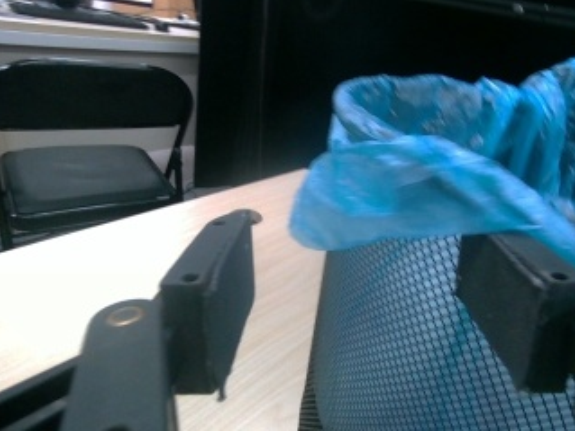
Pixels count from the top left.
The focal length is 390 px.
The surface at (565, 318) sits six centimetres from the camera.
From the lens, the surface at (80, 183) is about one hundred nine centimetres away.
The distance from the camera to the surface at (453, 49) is one hundred twenty-two centimetres.
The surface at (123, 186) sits one hundred eleven centimetres from the camera.
